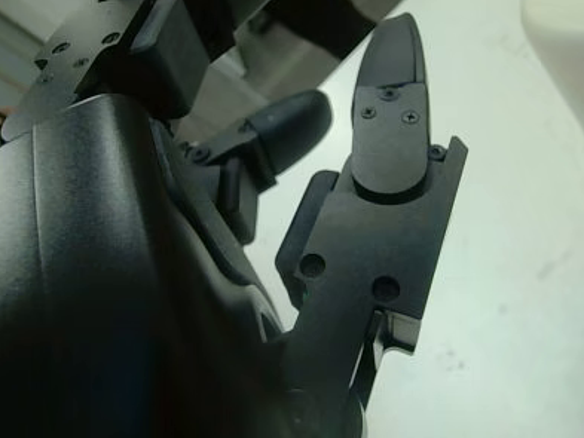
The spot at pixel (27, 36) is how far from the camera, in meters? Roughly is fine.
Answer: Looks like 3.17 m.
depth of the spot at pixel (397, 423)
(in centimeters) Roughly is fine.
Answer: Roughly 24 cm.
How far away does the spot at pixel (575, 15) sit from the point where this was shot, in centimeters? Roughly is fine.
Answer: It's 11 cm away.
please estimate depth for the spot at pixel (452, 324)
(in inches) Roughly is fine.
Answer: That's 10 in.
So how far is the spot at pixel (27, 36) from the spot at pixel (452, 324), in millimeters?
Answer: Close to 3811 mm.
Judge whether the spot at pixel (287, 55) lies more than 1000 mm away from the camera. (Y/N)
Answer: Y.
